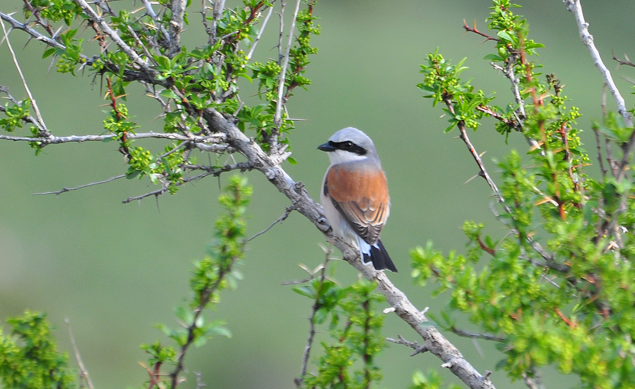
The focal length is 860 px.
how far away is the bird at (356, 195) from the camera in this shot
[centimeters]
The camera is 92.1 centimeters from the bird at (356, 195).
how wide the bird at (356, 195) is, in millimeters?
roughly 73 millimeters
